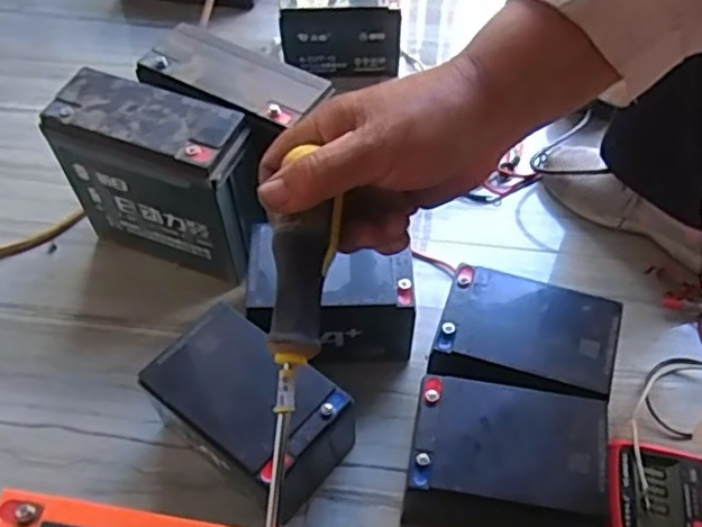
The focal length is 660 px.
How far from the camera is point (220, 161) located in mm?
621

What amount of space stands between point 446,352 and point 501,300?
76 millimetres

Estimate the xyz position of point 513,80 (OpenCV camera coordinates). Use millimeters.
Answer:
(79, -87, 328)

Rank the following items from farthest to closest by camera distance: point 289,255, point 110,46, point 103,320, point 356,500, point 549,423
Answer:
point 110,46
point 103,320
point 356,500
point 549,423
point 289,255

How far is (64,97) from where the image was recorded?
657 millimetres

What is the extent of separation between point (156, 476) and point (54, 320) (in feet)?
0.717

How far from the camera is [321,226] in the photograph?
0.336 meters

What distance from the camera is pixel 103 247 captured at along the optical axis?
77.6 cm

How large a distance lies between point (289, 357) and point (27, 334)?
0.490 meters

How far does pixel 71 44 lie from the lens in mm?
1005

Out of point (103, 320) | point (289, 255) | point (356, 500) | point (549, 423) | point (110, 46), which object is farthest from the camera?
point (110, 46)

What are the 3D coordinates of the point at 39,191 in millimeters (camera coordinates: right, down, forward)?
(-376, -83, 833)

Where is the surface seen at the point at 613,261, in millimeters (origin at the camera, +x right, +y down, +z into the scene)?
(303, 0, 756)

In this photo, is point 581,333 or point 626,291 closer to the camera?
point 581,333

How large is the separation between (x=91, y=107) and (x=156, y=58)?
0.286ft

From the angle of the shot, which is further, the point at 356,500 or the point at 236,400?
the point at 356,500

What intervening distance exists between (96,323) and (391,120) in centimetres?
50.4

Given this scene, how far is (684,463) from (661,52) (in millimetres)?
380

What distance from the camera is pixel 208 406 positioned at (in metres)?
0.539

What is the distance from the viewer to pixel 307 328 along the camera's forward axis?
32.5cm

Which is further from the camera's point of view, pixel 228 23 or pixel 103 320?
pixel 228 23

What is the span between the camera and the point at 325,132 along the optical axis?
13.74 inches

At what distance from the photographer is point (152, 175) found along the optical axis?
64.1cm
